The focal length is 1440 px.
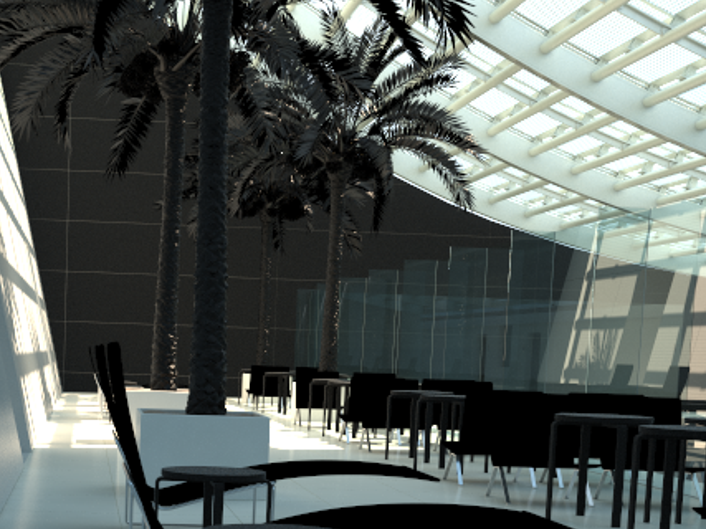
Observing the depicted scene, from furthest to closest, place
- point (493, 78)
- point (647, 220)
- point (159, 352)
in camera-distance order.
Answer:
point (493, 78) > point (159, 352) > point (647, 220)

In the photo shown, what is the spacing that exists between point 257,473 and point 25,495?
12.5ft

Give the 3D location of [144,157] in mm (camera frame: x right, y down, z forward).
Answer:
(-5134, -2616, 36137)

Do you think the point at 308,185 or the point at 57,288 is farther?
the point at 57,288

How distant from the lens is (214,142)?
11683 mm

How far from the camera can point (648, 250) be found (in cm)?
1461

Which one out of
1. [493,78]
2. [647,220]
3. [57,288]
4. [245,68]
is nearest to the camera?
[647,220]

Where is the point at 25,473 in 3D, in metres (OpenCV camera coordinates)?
(-2.88, 1.81, 12.46)

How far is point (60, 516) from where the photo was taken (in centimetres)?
938

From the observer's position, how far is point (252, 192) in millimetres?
32884

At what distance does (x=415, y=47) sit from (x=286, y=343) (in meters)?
23.6

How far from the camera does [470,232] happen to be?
123ft

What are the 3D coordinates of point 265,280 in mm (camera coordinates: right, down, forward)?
(-1997, 352, 33344)

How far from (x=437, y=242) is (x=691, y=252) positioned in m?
23.7

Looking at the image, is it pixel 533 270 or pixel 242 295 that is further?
pixel 242 295

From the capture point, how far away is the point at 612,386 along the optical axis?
14531 millimetres

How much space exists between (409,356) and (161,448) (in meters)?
12.2

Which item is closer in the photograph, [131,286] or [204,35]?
[204,35]

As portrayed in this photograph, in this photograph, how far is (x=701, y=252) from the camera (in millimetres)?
13410

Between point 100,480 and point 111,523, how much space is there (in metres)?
3.06

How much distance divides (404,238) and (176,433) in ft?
86.8

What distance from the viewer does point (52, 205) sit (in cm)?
3565

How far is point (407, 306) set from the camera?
2293 centimetres
